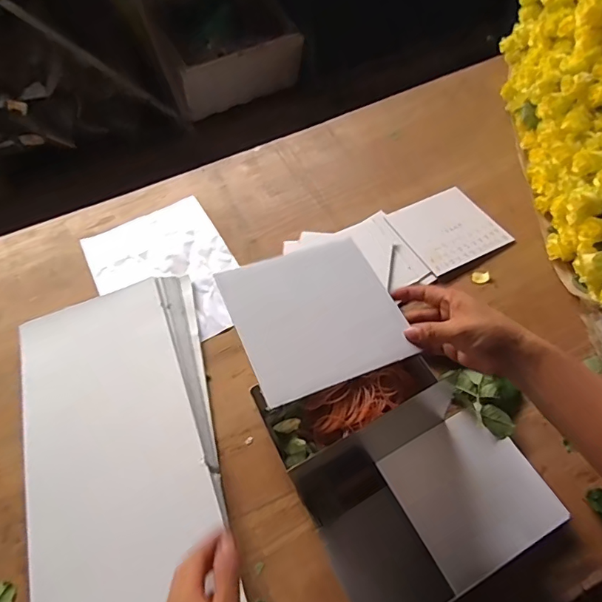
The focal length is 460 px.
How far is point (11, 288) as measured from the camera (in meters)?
0.822

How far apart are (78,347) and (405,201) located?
60.1 centimetres

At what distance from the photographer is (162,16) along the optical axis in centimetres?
193.0

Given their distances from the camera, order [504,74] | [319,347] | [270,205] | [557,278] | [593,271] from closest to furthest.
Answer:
1. [319,347]
2. [593,271]
3. [557,278]
4. [270,205]
5. [504,74]

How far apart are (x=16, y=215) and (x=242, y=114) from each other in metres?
1.063

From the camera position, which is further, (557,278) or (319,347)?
(557,278)

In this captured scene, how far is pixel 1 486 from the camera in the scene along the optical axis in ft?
2.069

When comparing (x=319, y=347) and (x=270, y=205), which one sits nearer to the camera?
(x=319, y=347)

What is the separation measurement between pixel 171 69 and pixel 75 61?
0.343m

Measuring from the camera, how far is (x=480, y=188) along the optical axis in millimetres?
847

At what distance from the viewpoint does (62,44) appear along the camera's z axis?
167.5 cm

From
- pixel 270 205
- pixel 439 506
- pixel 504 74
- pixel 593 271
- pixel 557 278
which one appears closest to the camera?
pixel 439 506

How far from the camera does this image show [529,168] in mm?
830

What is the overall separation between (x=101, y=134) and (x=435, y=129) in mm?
1496

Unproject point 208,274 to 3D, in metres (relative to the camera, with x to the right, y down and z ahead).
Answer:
(-0.155, -0.044, 0.793)

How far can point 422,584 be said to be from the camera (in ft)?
1.602

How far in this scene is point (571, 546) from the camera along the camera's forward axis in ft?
1.659

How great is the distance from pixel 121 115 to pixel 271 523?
1803 millimetres

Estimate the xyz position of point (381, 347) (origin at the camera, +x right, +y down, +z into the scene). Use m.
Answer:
(0.077, 0.045, 0.439)

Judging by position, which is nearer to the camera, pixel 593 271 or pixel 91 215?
pixel 593 271

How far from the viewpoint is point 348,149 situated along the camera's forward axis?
944 millimetres

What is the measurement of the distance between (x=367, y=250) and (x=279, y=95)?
1785 millimetres

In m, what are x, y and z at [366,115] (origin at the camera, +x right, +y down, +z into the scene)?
(0.143, -0.403, 1.004)
